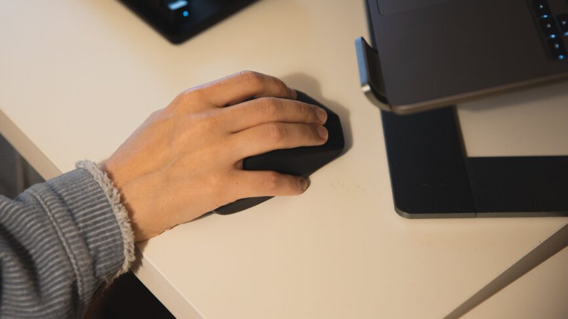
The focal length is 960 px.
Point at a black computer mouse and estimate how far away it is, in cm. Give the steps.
Position in the image: (294, 157)
Endpoints: (217, 212), (340, 123)
Size in pixels = √((340 - 217)² + (212 - 123)²) = 152 px
Physical size ≈ 11.7 cm
Distance from the camera = focal length × physical size / size in pixels = 960 × 11.7 / 152 = 73.9 cm
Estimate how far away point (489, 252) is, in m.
0.700
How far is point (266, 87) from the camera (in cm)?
75.6
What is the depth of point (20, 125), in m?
0.796
